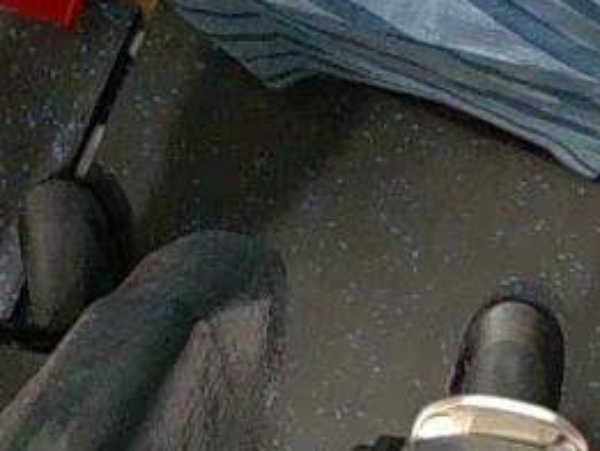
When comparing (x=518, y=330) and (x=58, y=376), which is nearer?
(x=58, y=376)

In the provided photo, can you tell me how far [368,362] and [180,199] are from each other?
0.584 feet

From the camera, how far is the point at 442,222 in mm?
646

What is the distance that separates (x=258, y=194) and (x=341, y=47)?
0.733 ft

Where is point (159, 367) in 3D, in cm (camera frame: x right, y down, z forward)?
(-1.0, 1.0, 7.1)

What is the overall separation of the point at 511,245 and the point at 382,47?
25.2 cm

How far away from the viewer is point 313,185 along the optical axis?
2.181 feet

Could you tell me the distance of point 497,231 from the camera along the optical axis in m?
0.638

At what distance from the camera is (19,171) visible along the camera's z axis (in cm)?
71.8

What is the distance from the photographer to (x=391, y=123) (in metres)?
0.649

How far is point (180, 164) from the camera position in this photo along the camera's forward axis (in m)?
0.687

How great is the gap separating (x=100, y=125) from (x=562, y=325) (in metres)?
0.361

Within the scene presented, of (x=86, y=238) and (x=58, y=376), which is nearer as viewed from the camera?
(x=58, y=376)

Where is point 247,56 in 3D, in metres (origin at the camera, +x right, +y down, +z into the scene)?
(-0.029, -0.097, 0.549)

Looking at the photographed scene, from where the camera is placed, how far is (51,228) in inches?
26.92

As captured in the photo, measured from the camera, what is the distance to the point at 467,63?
40.2cm

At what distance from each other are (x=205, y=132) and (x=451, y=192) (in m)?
0.180

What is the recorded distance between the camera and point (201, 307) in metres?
0.079

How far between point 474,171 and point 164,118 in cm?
22.4

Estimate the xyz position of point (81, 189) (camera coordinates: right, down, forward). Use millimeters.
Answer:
(-152, -26, 699)
